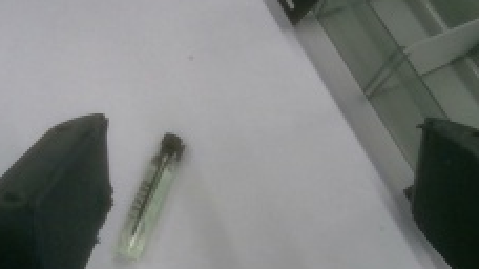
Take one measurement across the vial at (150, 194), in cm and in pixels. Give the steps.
Real size ≈ 5.1 cm
Endpoints: (126, 256), (175, 135)
Apparent size = √((175 - 126)² + (256 - 135)²) = 131 px
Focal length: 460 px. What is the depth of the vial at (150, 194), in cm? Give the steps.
Distance = focal length × real size / apparent size = 460 × 5.1 / 131 = 17.9 cm
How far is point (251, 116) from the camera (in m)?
0.20
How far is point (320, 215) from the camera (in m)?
0.19
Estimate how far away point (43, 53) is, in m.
0.21
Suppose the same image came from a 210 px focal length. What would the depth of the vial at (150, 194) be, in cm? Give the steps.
Distance = focal length × real size / apparent size = 210 × 5.1 / 131 = 8.2 cm
